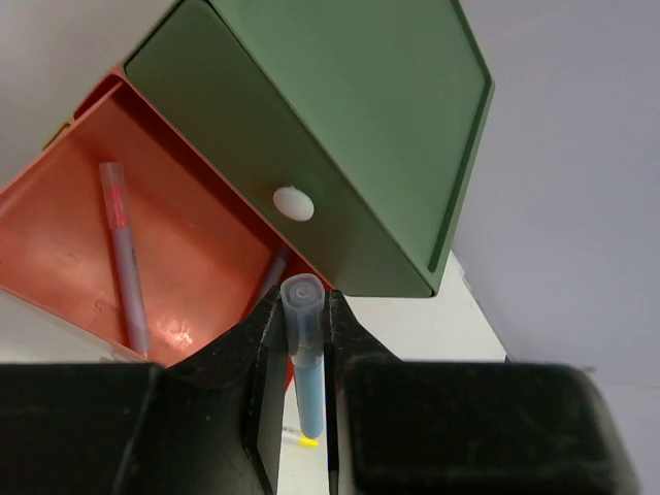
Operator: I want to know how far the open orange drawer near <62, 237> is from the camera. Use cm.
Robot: Looks like 22.1 cm.
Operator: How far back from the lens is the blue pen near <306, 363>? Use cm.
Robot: Around 14.1 cm.
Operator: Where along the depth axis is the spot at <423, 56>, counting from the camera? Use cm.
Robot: About 24.4 cm.
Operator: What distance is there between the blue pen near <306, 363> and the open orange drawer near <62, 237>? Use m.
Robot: It's about 0.167 m.
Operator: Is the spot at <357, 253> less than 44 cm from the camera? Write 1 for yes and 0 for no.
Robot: 1
